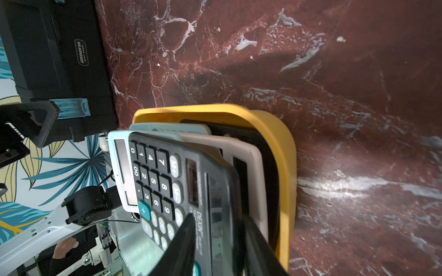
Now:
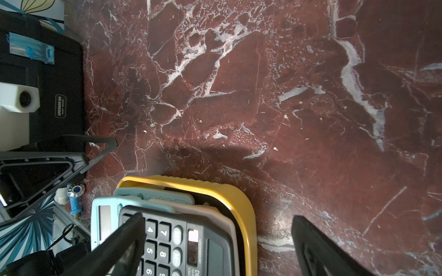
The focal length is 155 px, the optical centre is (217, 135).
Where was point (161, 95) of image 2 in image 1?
[169, 9]
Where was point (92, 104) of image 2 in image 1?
[110, 48]
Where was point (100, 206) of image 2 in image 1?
[115, 140]
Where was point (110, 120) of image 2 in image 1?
[127, 61]
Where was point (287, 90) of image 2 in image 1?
out of view
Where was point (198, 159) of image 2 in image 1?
[218, 85]
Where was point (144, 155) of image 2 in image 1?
[161, 94]
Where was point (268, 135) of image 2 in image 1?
[329, 18]
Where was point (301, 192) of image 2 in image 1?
[386, 107]
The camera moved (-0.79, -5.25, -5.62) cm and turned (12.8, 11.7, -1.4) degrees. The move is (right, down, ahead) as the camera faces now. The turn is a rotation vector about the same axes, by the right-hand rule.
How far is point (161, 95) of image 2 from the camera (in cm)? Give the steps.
Match in image 1: (169, 9)
Lens distortion: small, but non-square pixels can throw off triangulation
Depth by eye ≈ 30.6 cm
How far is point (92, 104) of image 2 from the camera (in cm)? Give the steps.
Match in image 1: (110, 48)
Lens distortion: small, but non-square pixels can throw off triangulation
Depth by eye ≈ 44.6 cm
